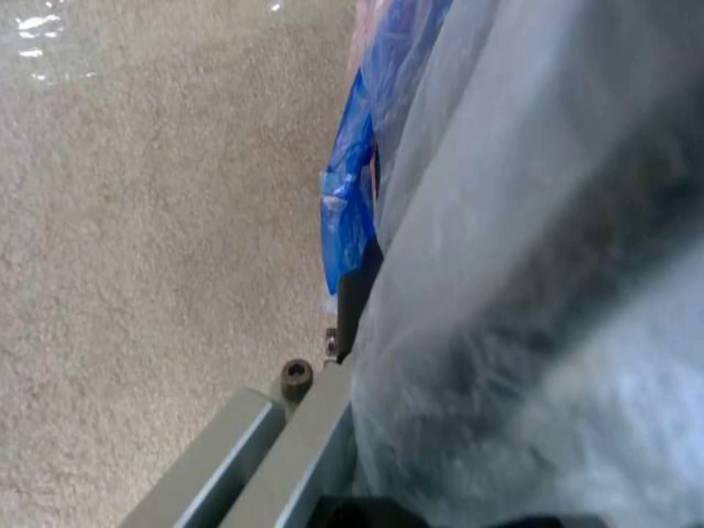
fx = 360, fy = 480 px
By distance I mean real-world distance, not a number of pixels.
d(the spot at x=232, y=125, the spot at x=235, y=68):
3.4 cm
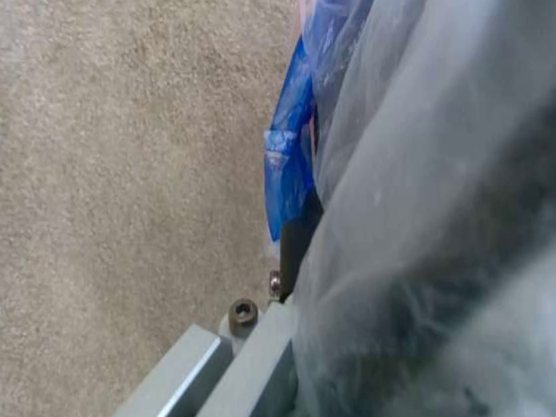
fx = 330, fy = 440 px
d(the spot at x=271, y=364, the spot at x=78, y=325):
24.2 cm
